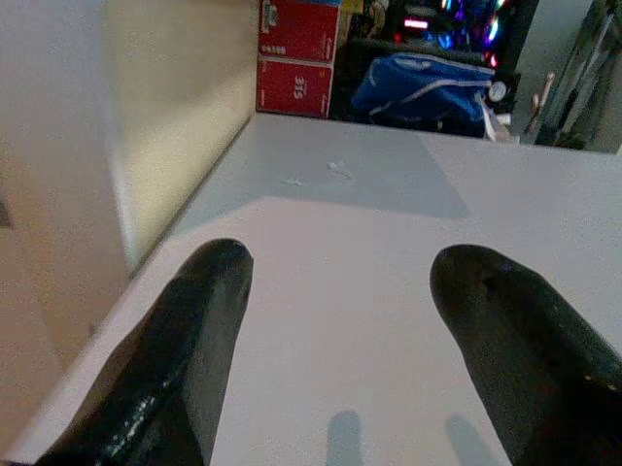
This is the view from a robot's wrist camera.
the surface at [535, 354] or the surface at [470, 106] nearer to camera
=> The surface at [535, 354]
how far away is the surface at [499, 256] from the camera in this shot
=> 0.09 m
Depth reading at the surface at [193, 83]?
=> 0.42 m
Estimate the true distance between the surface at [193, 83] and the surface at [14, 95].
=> 0.19 m
